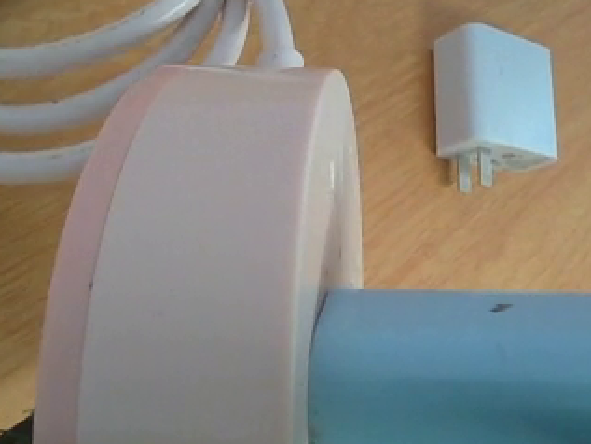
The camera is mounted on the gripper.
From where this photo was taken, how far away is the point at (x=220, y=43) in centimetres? 17.7 cm
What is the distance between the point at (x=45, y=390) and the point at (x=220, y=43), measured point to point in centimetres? 11.5 cm
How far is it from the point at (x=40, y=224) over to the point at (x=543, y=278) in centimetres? 21.1 cm
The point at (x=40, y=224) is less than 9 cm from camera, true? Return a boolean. False
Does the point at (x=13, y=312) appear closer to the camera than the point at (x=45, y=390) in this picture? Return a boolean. False
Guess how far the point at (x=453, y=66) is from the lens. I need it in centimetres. 29.1 cm
